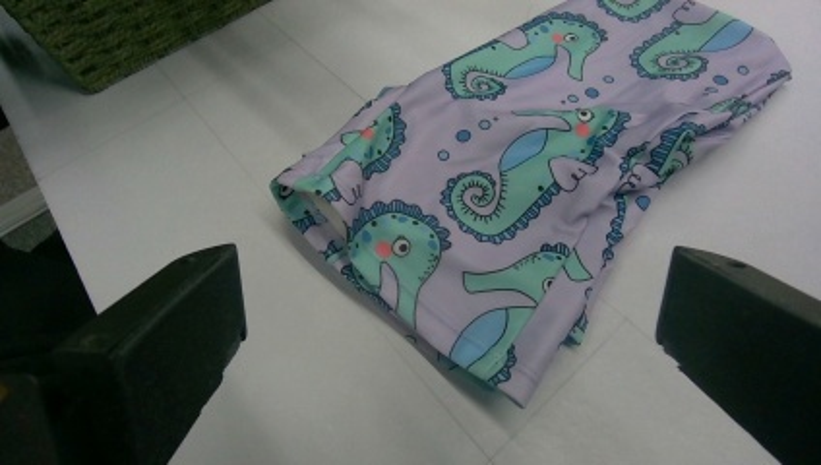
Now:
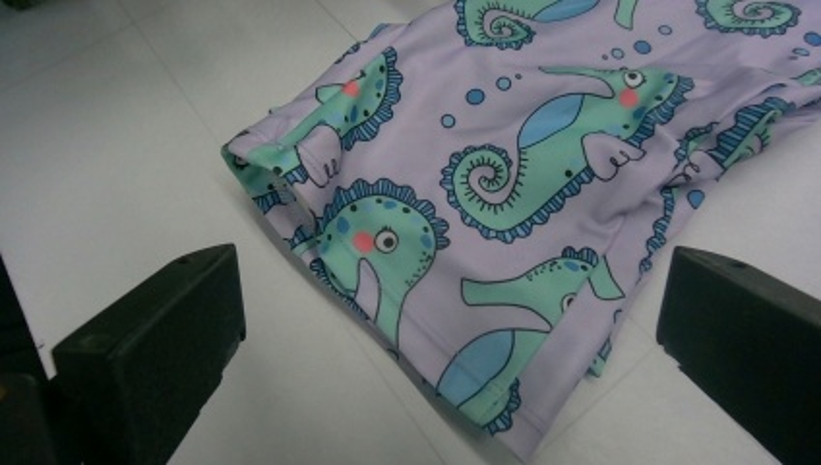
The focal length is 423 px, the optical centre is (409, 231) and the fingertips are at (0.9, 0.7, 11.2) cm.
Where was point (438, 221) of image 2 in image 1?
[441, 230]
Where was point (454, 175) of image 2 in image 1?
[451, 195]
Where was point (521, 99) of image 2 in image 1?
[499, 136]
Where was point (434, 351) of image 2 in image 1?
[445, 329]
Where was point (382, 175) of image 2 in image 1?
[395, 197]
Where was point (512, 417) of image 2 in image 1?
[510, 371]
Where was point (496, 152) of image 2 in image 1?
[483, 176]
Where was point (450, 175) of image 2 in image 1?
[448, 195]
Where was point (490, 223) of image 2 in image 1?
[482, 230]
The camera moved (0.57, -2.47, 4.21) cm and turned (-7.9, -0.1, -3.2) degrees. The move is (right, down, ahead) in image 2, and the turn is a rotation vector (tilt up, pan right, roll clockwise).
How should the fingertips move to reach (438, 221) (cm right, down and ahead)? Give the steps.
Same point in image 1: (441, 230)
Lens distortion: small
Corrected for the turn = (441, 230) rotated by (7.9, 0.1, 3.2) degrees = (444, 173)
Shift in y = 173 - 221 = -48 px
Pixels from centre = 173 - 231 = -58 px
Depth = (focal length * move down - pixels from centre * move ahead) / shift = (423 * (-2.47) - (-58) * 4.21) / (-48) = (-1044.81 - (-244.18)) / (-48) = -800.63 / (-48) = 16.7 cm
Right of the camera = (x - centre x) * depth / focal length = (438 - 409) * 16.7 / 423 = 1.1 cm
Down from the camera = (y - centre y) * depth / focal length = (221 - 231) * 16.7 / 423 = -0.4 cm
Offset = (right, down, depth) - fingertips = (1.1, -0.4, 16.7) - (0.9, 0.7, 11.2) = (0.2, -1.1, 5.5) cm
If I closed now, would that point be between the fingertips? no
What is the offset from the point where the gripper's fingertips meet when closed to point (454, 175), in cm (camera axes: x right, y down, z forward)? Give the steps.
Same point in image 1: (451, 195)
Lens distortion: small
Corrected for the turn = (451, 195) rotated by (7.9, 0.1, 3.2) degrees = (456, 138)
Shift in y = 138 - 175 = -37 px
Pixels from centre = 138 - 231 = -93 px
Depth = (focal length * move down - pixels from centre * move ahead) / shift = (423 * (-2.47) - (-93) * 4.21) / (-37) = (-1044.81 - (-391.53)) / (-37) = -653.28 / (-37) = 17.7 cm
Right of the camera = (x - centre x) * depth / focal length = (454 - 409) * 17.7 / 423 = 1.9 cm
Down from the camera = (y - centre y) * depth / focal length = (175 - 231) * 17.7 / 423 = -2.3 cm
Offset = (right, down, depth) - fingertips = (1.9, -2.3, 17.7) - (0.9, 0.7, 11.2) = (1.0, -3.0, 6.5) cm
If I closed now, would that point be between the fingertips? no
